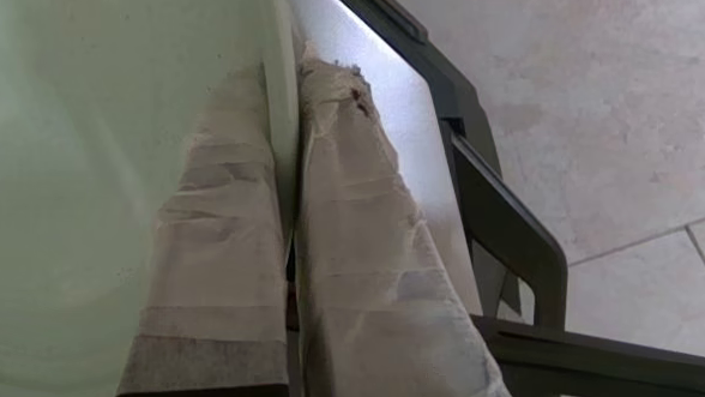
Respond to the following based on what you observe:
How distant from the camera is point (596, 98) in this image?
653 millimetres

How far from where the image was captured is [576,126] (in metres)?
0.665

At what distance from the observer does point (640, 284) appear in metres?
0.695

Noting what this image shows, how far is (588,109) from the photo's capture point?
658 millimetres

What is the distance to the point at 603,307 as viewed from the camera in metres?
0.708

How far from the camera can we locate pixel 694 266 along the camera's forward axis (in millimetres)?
676

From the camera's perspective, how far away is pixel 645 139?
65.4 centimetres

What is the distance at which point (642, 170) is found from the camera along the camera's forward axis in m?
0.663

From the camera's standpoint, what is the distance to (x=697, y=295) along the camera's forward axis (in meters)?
0.684
